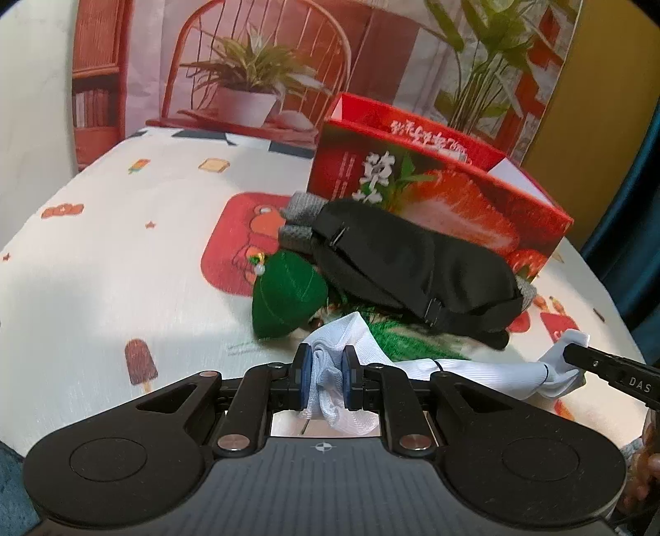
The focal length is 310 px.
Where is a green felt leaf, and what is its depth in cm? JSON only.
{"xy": [289, 291], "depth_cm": 20.0}
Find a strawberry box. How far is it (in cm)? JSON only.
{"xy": [388, 157], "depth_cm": 26.9}
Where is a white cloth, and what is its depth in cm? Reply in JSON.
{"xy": [551, 377], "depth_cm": 19.0}
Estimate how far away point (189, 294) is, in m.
0.24
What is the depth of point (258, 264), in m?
0.22
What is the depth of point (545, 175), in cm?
65.4
